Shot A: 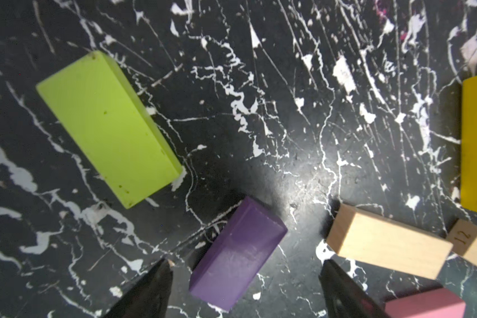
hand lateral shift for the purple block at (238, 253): Left 0.7 cm
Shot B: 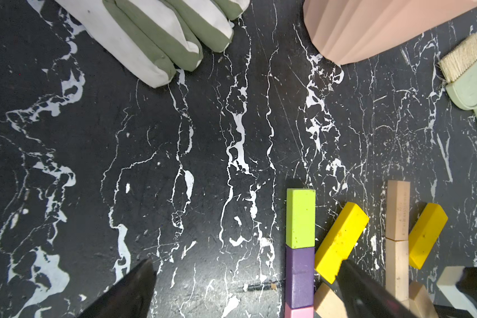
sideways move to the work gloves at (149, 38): Left 9.4 cm
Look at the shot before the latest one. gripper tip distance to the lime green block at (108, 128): 9.1 cm
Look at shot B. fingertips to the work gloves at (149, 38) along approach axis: 14.5 cm
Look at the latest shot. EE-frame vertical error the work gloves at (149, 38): Up 10.7 cm
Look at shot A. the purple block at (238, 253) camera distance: 10.6 cm
